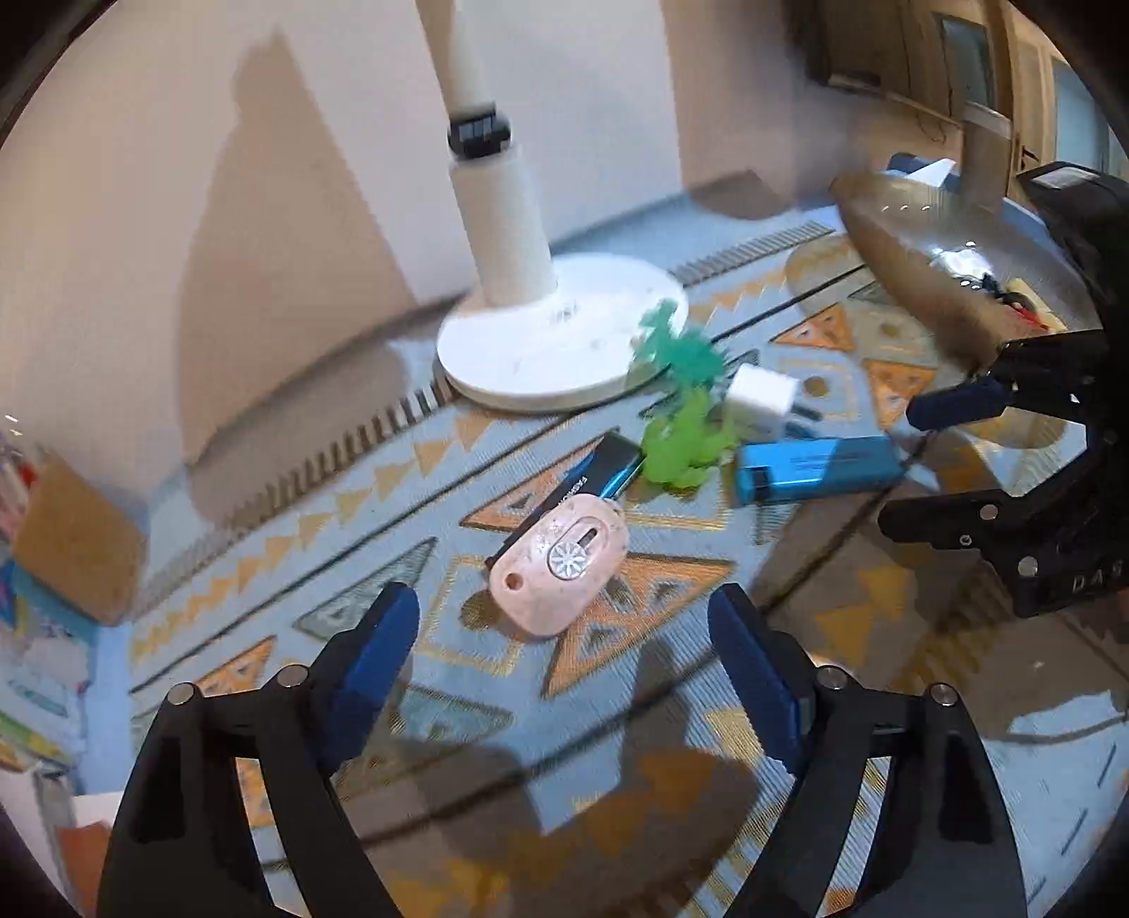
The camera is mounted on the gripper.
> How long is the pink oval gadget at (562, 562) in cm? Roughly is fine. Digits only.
6
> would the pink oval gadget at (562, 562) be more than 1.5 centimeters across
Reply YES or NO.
YES
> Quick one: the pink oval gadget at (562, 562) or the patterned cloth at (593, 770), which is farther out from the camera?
pink oval gadget
